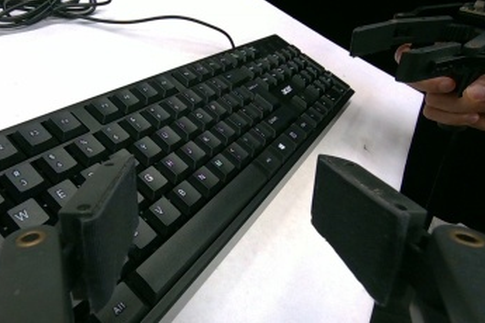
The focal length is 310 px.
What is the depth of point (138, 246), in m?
0.15
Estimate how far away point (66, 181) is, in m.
0.15
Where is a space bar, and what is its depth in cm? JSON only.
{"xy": [162, 268], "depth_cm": 14.4}
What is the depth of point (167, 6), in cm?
39.0
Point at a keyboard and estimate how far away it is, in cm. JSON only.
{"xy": [217, 122], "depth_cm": 23.5}
